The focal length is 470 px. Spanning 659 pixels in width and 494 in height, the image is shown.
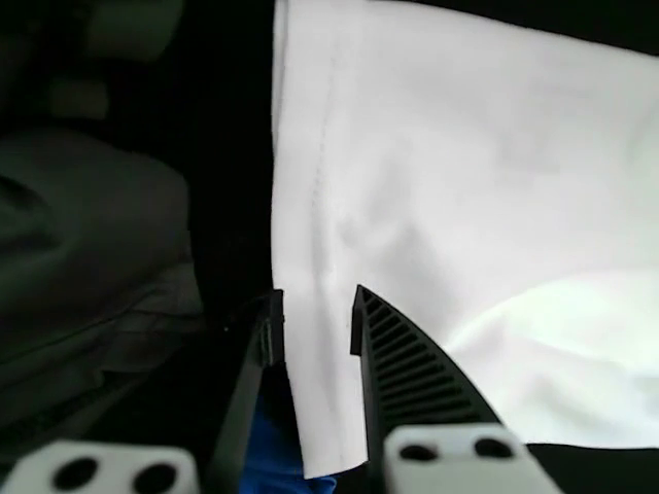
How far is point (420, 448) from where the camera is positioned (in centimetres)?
7.6

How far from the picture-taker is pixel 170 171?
0.448ft

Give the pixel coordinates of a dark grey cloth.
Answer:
[94,237]

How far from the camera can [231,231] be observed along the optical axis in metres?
0.14
